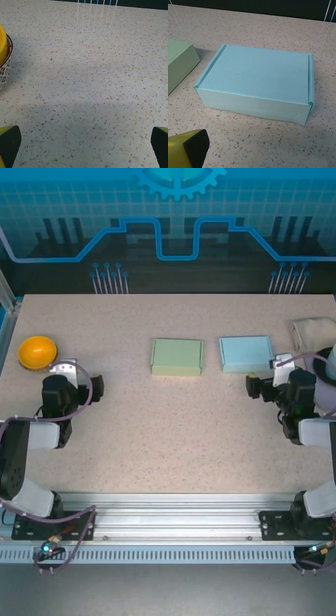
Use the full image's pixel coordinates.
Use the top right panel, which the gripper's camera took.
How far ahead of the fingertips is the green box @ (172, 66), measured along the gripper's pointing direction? About 14 centimetres along the axis.
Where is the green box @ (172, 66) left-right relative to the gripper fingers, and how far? I'd say 16 centimetres left.
